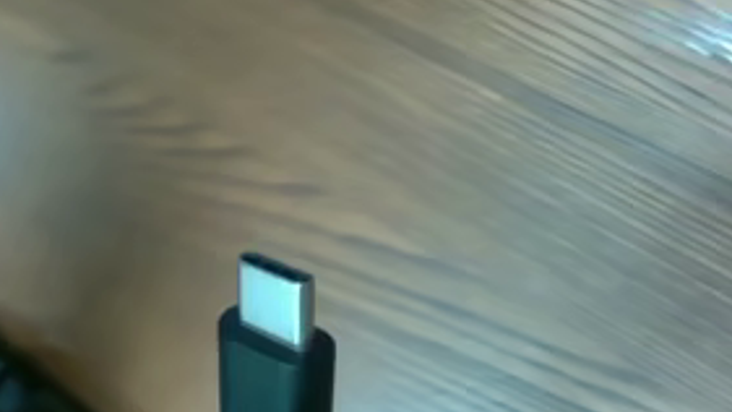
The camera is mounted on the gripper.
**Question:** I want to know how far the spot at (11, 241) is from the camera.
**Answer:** around 21.0 inches

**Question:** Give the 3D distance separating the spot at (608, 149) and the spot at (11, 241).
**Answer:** around 14.8 inches

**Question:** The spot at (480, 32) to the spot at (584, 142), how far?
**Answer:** around 2.6 inches

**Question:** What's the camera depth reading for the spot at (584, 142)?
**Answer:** around 14.7 inches

